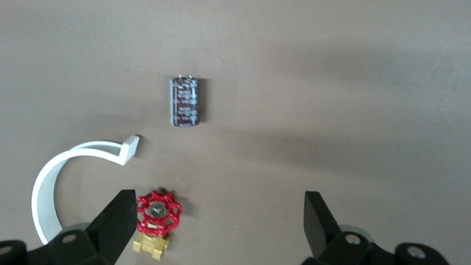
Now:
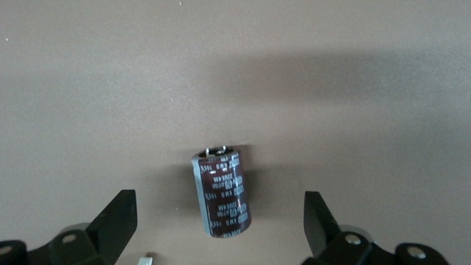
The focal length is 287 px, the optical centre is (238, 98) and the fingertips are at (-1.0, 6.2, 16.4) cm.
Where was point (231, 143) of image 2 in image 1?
[196, 76]
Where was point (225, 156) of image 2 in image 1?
[188, 80]
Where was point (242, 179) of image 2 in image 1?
[196, 96]
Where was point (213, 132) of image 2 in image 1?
[187, 67]
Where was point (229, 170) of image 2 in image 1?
[189, 89]
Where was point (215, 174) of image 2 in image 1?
[180, 88]
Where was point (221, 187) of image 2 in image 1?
[182, 97]
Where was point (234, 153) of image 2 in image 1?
[195, 80]
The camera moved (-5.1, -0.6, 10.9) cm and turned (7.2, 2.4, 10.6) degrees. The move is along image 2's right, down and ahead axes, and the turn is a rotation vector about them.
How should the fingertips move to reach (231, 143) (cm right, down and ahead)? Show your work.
Match in image 1: (196, 76)
Lens distortion: small
Corrected for the turn = (196, 76) rotated by (-7.2, -2.4, -10.6) degrees = (184, 121)
Shift in x = 184 - 231 = -47 px
Pixels from centre = 184 - 238 = -54 px
Depth = (focal length · move right - pixels from centre · move ahead) / shift = (287 · (-5.1) - (-54) · 10.9) / (-47) = (-1463.7 - (-588.6)) / (-47) = -875.1 / (-47) = 18.6 cm
Right of the camera = (x - centre x) · depth / focal length = (231 - 238) · 18.6 / 287 = -0.5 cm
Down from the camera = (y - centre y) · depth / focal length = (143 - 98) · 18.6 / 287 = 2.9 cm
From the fingertips = (right, down, depth) - fingertips = (-0.5, 2.9, 18.6) - (-1.0, 6.2, 16.4) = (0.5, -3.3, 2.2) cm
Would the fingertips close on that exact spot? no
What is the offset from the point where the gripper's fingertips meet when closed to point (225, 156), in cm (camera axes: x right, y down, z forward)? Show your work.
Match in image 1: (188, 80)
Lens distortion: small
Corrected for the turn = (188, 80) rotated by (-7.2, -2.4, -10.6) degrees = (176, 127)
Shift in x = 176 - 225 = -49 px
Pixels from centre = 176 - 238 = -62 px
Depth = (focal length · move right - pixels from centre · move ahead) / shift = (287 · (-5.1) - (-62) · 10.9) / (-49) = (-1463.7 - (-675.8)) / (-49) = -787.9 / (-49) = 16.1 cm
Right of the camera = (x - centre x) · depth / focal length = (225 - 238) · 16.1 / 287 = -0.7 cm
Down from the camera = (y - centre y) · depth / focal length = (156 - 98) · 16.1 / 287 = 3.3 cm
From the fingertips = (right, down, depth) - fingertips = (-0.7, 3.3, 16.1) - (-1.0, 6.2, 16.4) = (0.3, -2.9, -0.3) cm
Would the fingertips close on that exact spot? no
